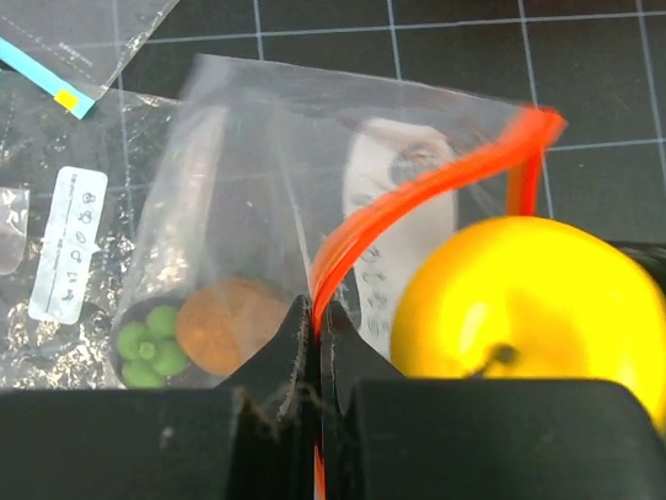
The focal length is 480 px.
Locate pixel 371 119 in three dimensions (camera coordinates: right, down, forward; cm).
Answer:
(3.1, -10.4, 38.5)

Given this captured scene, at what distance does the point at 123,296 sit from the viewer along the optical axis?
33.5 centimetres

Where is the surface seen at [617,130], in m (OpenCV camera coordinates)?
(0.230, -0.097, 0.389)

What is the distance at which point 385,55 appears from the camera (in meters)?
0.372

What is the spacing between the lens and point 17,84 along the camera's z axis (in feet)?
1.100

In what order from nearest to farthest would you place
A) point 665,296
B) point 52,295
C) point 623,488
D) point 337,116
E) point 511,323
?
point 623,488, point 511,323, point 665,296, point 52,295, point 337,116

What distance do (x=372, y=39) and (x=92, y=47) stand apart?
0.207 m

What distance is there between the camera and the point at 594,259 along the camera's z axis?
122 mm

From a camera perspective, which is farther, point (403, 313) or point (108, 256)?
point (108, 256)

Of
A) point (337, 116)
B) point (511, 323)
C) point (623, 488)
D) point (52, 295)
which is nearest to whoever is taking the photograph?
point (623, 488)

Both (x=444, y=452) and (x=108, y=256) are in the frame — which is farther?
(x=108, y=256)

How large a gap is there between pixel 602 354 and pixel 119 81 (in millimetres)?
352

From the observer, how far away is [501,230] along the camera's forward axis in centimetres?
13.0

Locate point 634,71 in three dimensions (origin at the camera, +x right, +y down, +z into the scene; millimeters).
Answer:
(248, -147, 395)

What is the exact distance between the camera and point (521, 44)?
0.385m

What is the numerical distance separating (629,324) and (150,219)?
12.07 inches

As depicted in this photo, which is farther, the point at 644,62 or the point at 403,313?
the point at 644,62

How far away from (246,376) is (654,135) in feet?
1.408

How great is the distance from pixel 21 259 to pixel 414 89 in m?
0.306

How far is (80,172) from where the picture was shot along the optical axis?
0.338 metres

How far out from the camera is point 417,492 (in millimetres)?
30

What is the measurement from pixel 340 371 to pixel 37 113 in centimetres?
34.5

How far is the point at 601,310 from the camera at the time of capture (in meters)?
0.115
